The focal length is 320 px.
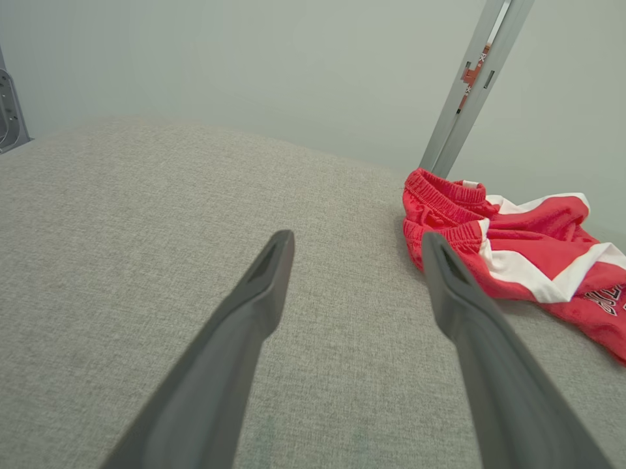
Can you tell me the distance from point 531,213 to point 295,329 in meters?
0.265

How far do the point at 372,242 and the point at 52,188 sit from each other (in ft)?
0.873

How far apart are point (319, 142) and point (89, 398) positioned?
64.3 cm

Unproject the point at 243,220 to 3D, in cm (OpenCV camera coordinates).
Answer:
(-5.6, -1.2, 27.0)

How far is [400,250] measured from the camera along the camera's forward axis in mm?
272

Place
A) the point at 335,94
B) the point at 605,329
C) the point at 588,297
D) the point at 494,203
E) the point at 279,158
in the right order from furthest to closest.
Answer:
the point at 335,94 → the point at 279,158 → the point at 494,203 → the point at 588,297 → the point at 605,329

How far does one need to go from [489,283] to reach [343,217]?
13.6cm

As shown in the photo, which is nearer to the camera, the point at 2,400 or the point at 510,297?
the point at 2,400

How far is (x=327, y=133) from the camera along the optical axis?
0.705 m

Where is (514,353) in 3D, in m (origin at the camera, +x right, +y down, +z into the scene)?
(0.041, 0.024, 0.061)

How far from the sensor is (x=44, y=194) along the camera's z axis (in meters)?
0.264

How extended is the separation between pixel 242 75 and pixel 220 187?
1.533 ft

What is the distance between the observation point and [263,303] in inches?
3.17

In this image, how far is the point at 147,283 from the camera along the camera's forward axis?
0.211 m

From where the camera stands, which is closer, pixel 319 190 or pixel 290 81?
pixel 319 190

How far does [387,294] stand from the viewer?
0.760ft

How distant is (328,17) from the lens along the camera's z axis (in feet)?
1.880

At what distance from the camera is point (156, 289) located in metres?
0.208

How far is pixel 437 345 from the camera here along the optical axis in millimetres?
205

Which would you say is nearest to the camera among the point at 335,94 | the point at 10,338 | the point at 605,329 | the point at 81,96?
the point at 10,338

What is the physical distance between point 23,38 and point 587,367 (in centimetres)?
108.6

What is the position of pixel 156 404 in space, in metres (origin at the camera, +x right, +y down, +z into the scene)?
(-0.028, 0.030, 0.059)

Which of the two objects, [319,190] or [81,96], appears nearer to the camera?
[319,190]
